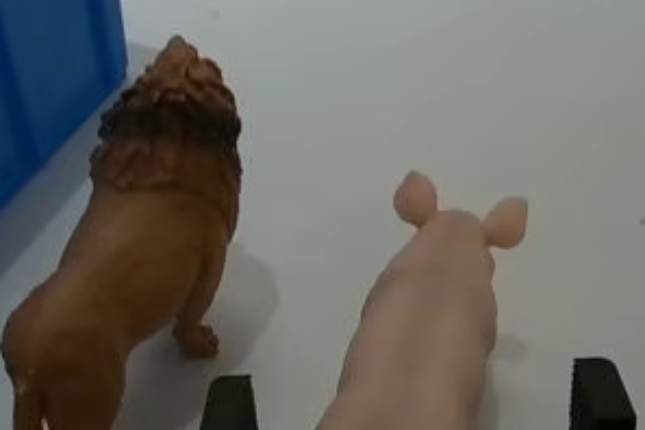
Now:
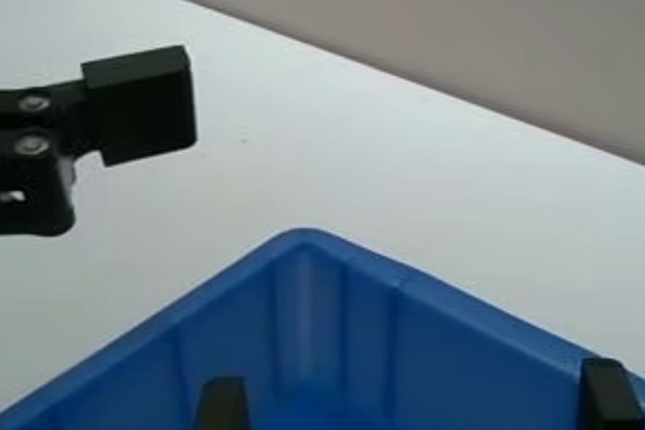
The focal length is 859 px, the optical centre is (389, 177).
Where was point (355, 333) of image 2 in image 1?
out of view
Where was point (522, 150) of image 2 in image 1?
out of view
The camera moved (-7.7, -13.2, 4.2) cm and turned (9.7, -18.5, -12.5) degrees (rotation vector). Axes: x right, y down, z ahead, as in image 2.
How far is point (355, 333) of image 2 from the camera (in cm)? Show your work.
Match in image 1: out of view, so can't triangulate
Depth: about 32.4 cm
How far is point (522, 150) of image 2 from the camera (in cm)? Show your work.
Match in image 1: out of view, so can't triangulate
Depth: about 52.4 cm
